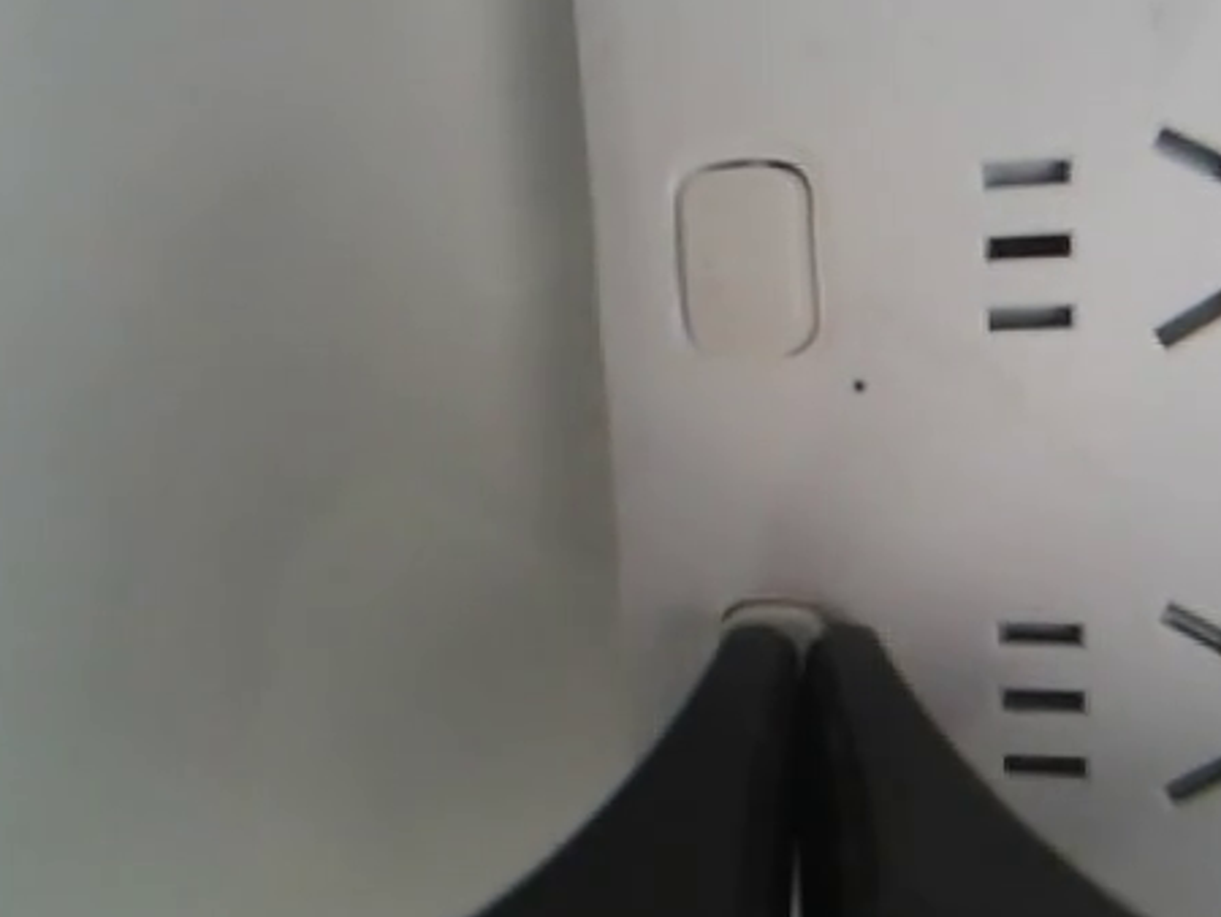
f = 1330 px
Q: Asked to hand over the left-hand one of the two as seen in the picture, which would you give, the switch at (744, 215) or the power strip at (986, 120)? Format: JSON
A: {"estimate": "the switch"}
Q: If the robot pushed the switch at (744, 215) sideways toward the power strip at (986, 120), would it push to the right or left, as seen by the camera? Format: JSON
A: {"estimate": "right"}
